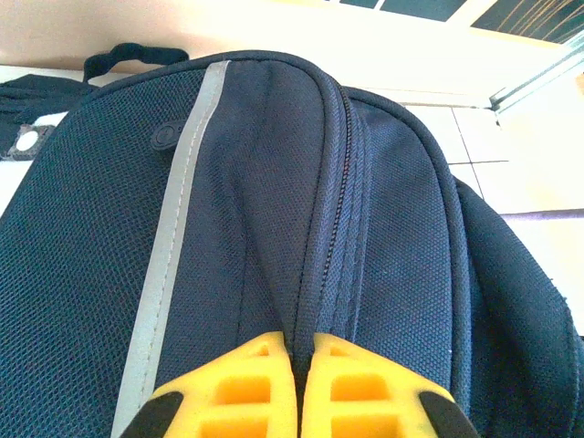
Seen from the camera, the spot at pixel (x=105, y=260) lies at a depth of 0.122 m.
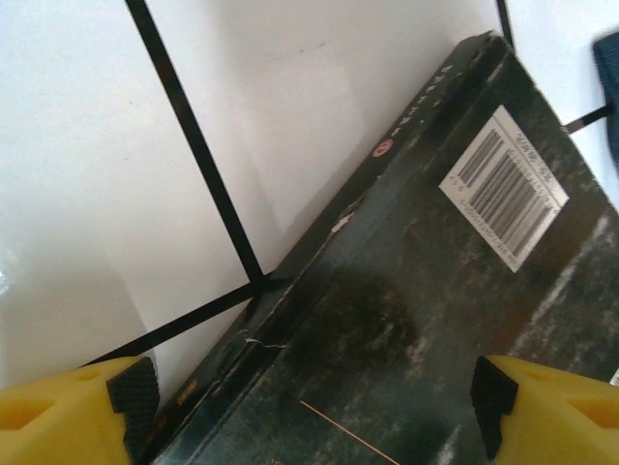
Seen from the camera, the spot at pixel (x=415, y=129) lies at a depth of 0.093 m.
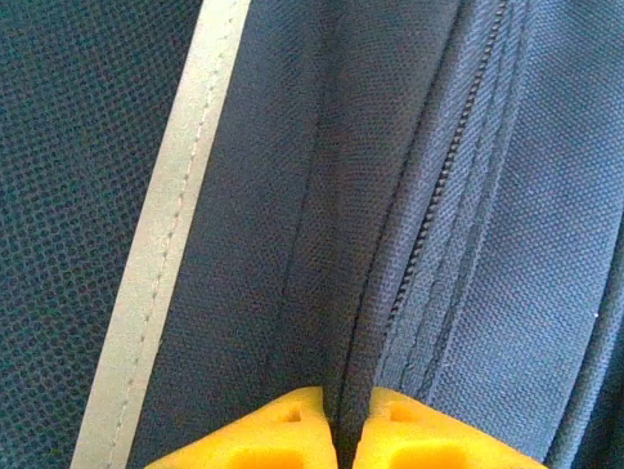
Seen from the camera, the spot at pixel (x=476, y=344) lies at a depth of 0.097 m.
